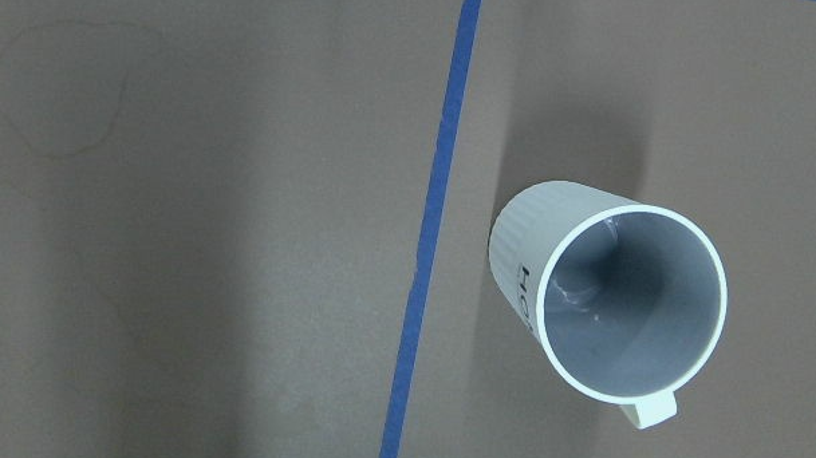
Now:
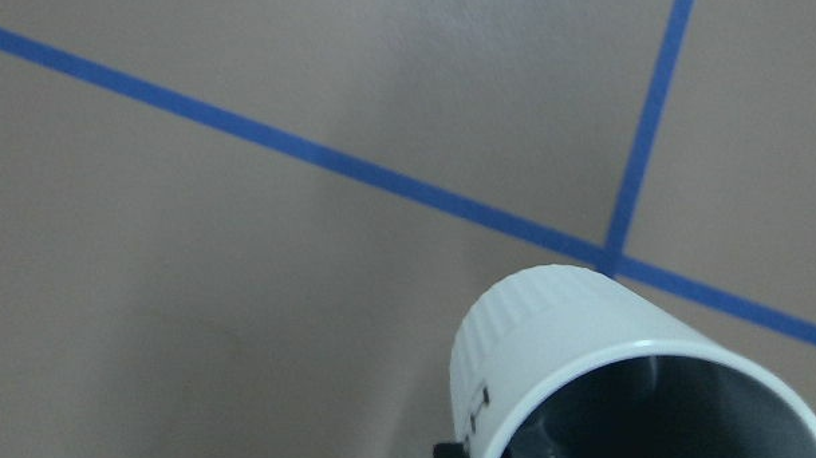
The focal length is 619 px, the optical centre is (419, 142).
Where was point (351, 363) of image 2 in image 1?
[268, 41]
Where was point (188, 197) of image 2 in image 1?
out of view
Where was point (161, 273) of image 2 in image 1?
out of view
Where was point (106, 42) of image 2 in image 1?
out of view
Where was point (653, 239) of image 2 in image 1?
out of view
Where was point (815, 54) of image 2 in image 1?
out of view
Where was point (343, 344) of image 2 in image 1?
[257, 26]
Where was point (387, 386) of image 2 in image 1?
[304, 56]
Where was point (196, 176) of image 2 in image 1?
out of view
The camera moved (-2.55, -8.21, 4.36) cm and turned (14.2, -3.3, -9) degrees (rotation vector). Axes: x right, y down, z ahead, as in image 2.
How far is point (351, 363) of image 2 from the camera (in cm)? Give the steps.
Same point in image 1: (268, 41)
Lens distortion: small
Corrected for the turn = (268, 41) rotated by (-14.2, 3.3, 9) degrees = (312, 176)
Shift in y = 176 − 363 = -187 px
Pixels from centre = 176 − 142 = 34 px
Depth = (focal length × move down − pixels from centre × move ahead) / shift = (619 × (-8.21) − 34 × 4.36) / (-187) = (-5081.99 − 148.24) / (-187) = -5230.23 / (-187) = 28.0 cm
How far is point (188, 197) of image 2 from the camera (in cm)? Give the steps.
Same point in image 1: out of view, so can't triangulate
Depth by eye ≈ 28.6 cm
